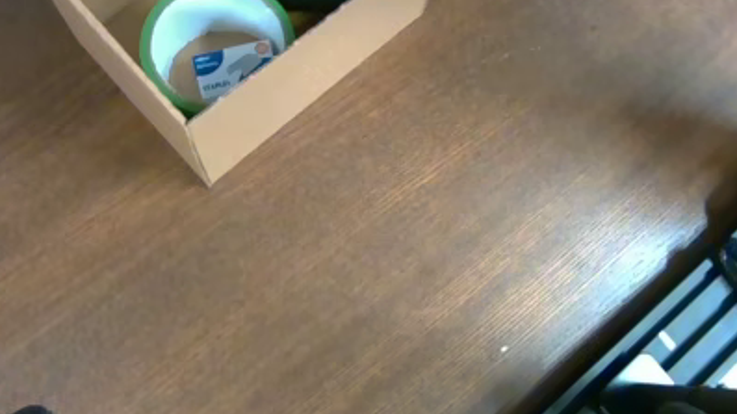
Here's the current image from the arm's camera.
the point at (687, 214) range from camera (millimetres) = 419
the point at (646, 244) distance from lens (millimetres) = 410
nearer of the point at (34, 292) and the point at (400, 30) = point at (34, 292)
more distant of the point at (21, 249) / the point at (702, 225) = point at (702, 225)
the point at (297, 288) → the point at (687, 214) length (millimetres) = 273
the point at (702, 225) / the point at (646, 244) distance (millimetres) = 46
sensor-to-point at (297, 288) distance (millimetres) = 372
